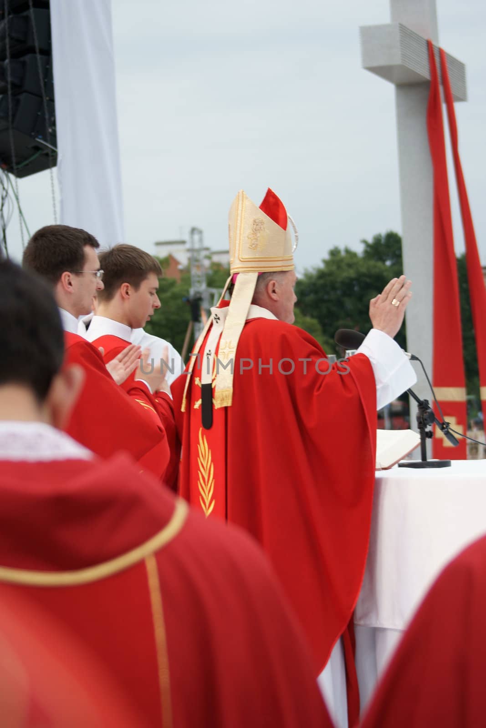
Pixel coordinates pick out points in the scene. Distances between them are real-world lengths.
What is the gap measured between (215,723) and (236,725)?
0.03 m

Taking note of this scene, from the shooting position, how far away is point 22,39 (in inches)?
229

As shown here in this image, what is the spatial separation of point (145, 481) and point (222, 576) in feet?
0.49

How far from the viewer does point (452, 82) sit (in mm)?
8734

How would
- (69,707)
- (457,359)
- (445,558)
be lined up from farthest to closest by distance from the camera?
(457,359), (445,558), (69,707)

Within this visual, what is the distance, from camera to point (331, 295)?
3856 cm

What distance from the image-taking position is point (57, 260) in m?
3.80

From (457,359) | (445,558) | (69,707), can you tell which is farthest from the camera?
(457,359)

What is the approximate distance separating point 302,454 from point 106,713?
2.40 metres

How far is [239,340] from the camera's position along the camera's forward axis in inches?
137

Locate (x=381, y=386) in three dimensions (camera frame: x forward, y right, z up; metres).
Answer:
(3.44, 0.56, -0.09)

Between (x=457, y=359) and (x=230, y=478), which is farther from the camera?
(x=457, y=359)

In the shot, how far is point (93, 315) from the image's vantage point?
497 cm

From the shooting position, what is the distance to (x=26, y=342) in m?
1.06

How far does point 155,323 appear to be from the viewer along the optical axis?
35000mm

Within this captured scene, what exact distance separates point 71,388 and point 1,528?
226mm

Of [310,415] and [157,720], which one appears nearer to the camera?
[157,720]

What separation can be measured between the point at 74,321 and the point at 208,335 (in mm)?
610

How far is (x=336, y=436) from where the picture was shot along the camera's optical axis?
3299 millimetres

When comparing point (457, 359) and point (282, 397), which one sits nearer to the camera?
point (282, 397)

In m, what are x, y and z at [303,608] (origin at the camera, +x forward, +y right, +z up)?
(3.30, 0.23, -0.95)

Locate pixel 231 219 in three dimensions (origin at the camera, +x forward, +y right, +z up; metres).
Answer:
(3.83, -0.05, 0.65)

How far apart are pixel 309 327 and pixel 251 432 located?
3346 cm
